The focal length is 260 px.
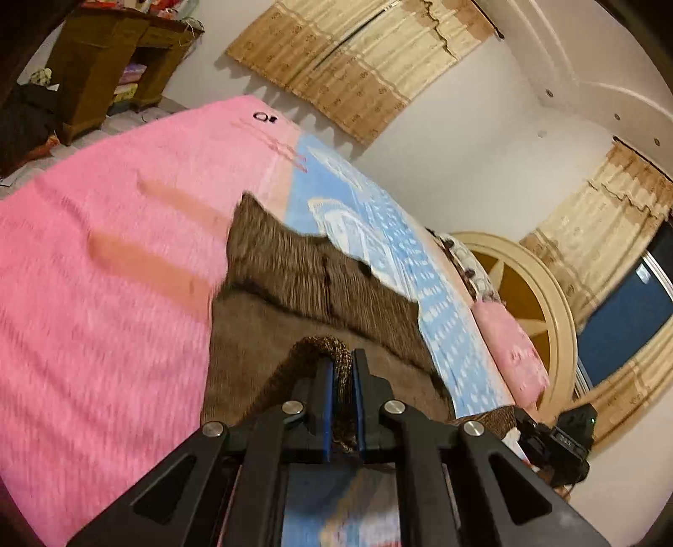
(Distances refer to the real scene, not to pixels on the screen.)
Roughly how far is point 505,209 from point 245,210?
6.680 feet

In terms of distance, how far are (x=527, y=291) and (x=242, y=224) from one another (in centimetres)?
163.7

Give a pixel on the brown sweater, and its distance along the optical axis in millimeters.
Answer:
(303,277), 363 millimeters

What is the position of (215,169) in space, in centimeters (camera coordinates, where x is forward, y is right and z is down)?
(38.8, -21.4, -21.3)

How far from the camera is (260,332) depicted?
0.25 m

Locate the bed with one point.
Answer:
(105, 274)

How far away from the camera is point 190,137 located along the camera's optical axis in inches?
15.49

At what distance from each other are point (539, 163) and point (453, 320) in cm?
187.7

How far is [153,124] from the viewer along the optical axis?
1.076 feet

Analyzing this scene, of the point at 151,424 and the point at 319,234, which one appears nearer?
the point at 151,424

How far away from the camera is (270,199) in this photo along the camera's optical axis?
458mm

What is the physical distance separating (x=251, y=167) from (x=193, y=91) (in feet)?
6.25

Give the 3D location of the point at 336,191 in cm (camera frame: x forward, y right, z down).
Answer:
(79.9, -0.4, -32.0)

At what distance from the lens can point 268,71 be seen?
1384 mm

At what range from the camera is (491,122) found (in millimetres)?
1691

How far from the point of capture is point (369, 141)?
6.069 ft

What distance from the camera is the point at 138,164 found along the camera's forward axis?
25.7 cm

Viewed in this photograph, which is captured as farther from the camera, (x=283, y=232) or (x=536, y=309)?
(x=536, y=309)

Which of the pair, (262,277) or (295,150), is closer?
(262,277)
